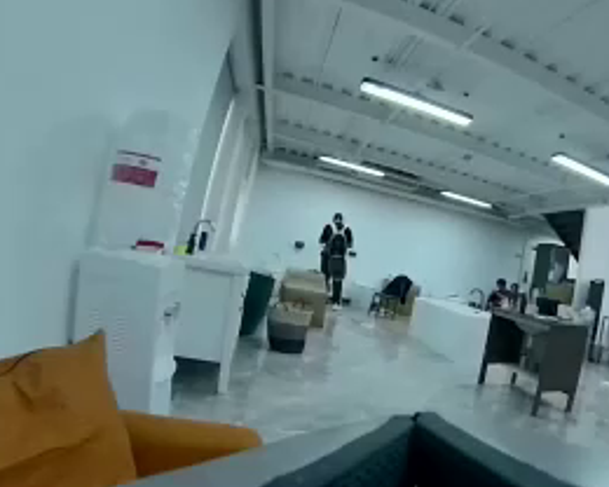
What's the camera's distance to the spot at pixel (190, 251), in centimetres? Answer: approx. 239.3 cm
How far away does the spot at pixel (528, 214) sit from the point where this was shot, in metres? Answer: approx. 4.136 m
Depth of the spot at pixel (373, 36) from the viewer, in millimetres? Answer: approx. 2767 mm
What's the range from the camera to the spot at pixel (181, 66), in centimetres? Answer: approx. 166.2 cm
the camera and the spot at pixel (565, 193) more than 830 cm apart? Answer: no
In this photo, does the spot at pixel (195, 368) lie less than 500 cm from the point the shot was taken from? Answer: yes
